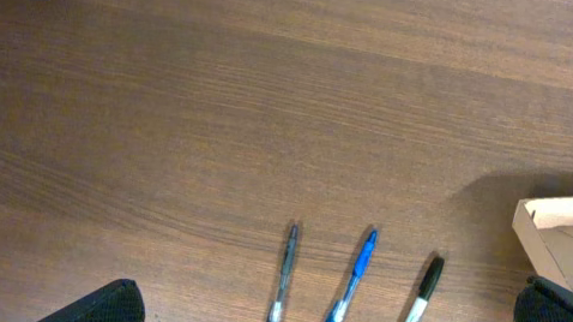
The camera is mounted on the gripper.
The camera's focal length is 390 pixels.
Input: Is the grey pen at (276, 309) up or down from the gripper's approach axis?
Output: You'd move down.
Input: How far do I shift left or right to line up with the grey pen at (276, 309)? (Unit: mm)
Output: About 65 mm left.
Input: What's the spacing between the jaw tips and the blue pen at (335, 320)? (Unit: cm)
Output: Roughly 36.4 cm.
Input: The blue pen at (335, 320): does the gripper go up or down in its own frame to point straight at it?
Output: Shift down.
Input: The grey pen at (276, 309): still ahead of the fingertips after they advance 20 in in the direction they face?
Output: no
